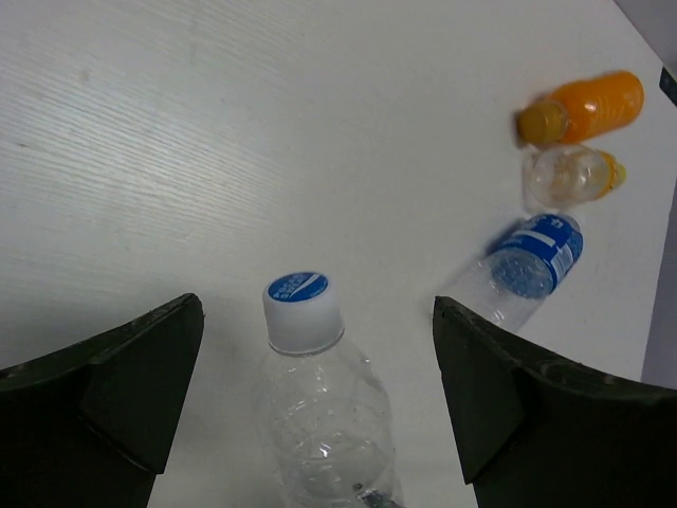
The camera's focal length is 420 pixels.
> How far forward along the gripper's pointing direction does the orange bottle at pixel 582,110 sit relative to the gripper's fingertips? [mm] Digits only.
284
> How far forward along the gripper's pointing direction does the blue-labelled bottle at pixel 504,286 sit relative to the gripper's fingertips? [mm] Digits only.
162
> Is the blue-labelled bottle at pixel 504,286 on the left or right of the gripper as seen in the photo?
right
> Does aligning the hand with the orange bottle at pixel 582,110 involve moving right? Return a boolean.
true
